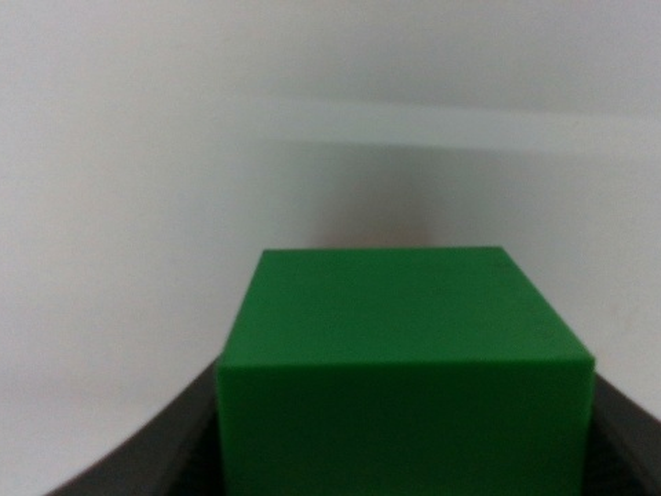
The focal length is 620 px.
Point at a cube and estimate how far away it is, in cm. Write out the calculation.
Position in the image: (406, 365)
Edge pixels: (218, 371), (594, 371)
Apparent size = 594 − 218 = 376 px
True size ≈ 5.6 cm
Depth = focal length × true size / apparent size = 620 × 5.6 / 376 = 9.2 cm
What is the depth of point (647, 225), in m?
0.226
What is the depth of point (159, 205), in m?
0.219
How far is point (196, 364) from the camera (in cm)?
22.8
